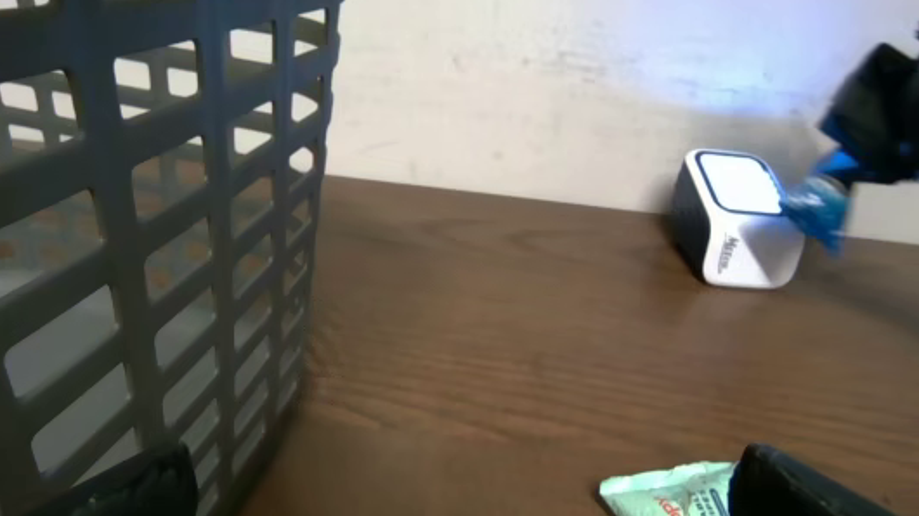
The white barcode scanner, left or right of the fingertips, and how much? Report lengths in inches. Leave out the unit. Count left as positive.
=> -9.3
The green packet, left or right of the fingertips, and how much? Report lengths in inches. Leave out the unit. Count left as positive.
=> -4.0
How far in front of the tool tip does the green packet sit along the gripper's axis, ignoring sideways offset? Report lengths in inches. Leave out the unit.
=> 4.8
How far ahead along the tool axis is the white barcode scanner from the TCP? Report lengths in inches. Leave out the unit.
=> 14.4
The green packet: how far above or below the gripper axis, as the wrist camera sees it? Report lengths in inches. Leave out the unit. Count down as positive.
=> +5.7
